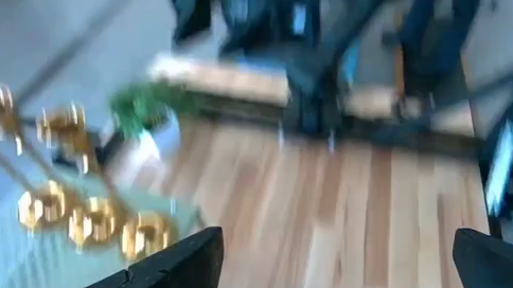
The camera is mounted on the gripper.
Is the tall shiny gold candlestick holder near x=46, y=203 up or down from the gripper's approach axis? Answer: down
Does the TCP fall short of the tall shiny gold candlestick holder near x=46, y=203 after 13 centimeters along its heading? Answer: yes
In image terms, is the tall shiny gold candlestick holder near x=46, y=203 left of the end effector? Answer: yes
